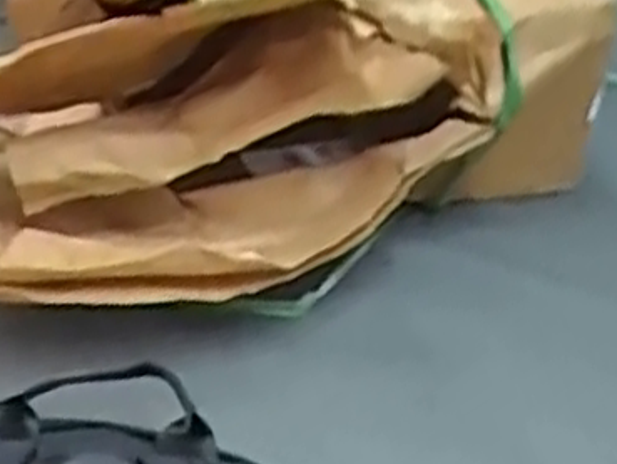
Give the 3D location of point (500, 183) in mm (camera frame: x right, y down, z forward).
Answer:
(137, -34, 802)

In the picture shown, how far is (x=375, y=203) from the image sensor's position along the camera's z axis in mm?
711

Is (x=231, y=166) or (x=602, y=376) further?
(x=231, y=166)

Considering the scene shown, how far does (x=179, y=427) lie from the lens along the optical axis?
1.813 ft

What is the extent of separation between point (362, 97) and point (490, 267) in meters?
0.137

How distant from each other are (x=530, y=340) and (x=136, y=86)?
32.8cm

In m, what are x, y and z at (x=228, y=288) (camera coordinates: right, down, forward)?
(-0.048, 0.034, 0.662)

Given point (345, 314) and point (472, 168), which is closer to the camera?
point (345, 314)

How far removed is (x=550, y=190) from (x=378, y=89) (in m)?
0.177

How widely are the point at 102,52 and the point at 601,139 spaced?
40.2 centimetres

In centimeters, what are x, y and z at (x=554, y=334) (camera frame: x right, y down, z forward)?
(15.1, 6.3, 69.0)

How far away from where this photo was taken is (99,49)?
0.693 metres

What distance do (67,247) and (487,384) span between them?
26.5 cm

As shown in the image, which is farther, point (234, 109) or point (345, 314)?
point (234, 109)

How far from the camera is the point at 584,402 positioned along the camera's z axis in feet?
2.176

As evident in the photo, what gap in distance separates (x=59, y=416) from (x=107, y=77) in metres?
0.274

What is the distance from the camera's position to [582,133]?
2.672ft

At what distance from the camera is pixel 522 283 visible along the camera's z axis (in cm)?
71.5

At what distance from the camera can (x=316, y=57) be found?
29.57 inches

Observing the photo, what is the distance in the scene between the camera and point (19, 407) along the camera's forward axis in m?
0.566

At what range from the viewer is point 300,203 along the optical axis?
0.765 meters
